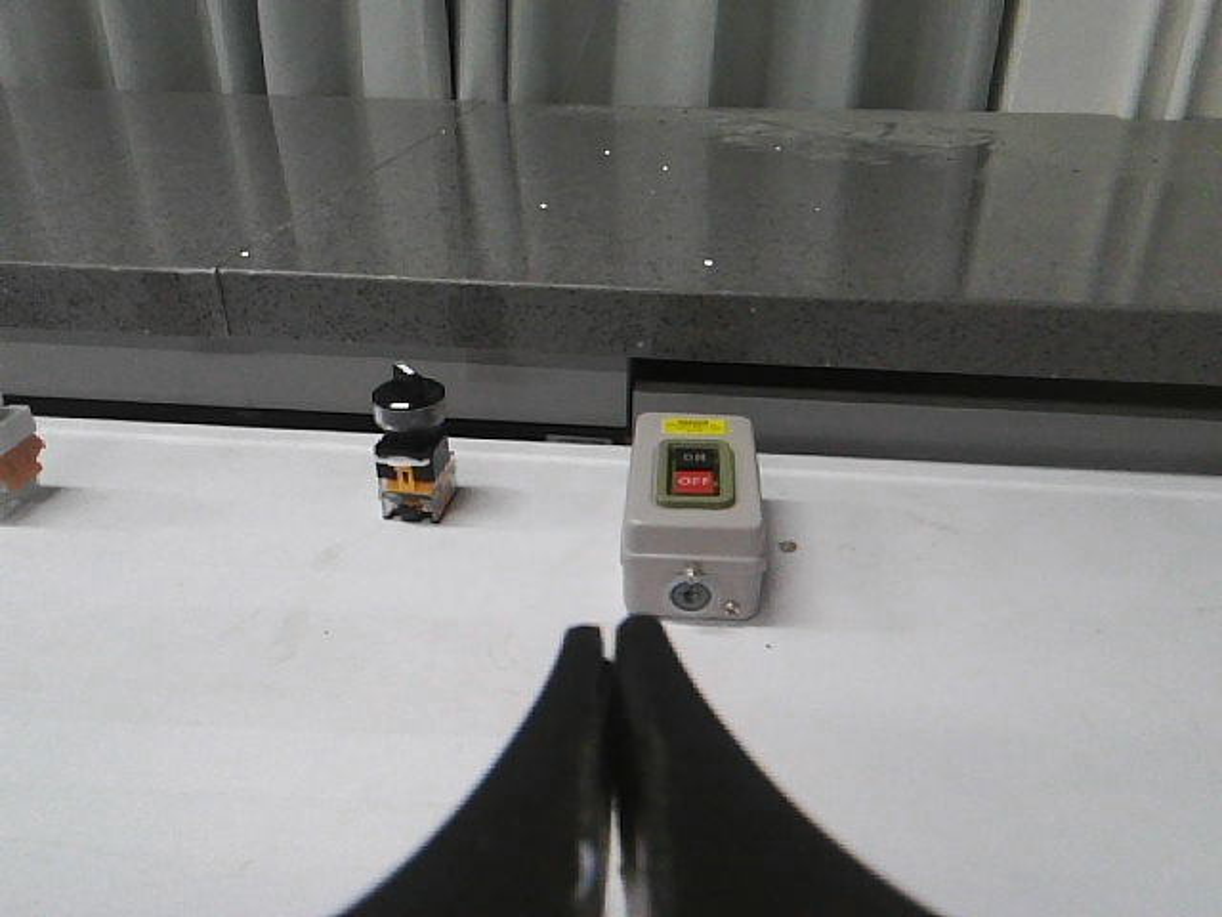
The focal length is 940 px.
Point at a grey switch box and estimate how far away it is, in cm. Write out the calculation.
Position in the image: (697, 518)
Edges: (625, 514), (764, 520)
Size in the image = √((764 − 625)² + (520 − 514)²) = 139 px
True size ≈ 5.6 cm
Distance = focal length × true size ÷ size in the image = 940 × 5.6 ÷ 139 = 37.9 cm
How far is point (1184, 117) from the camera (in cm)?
98.0
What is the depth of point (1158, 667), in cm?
37.7
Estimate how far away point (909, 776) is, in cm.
32.8
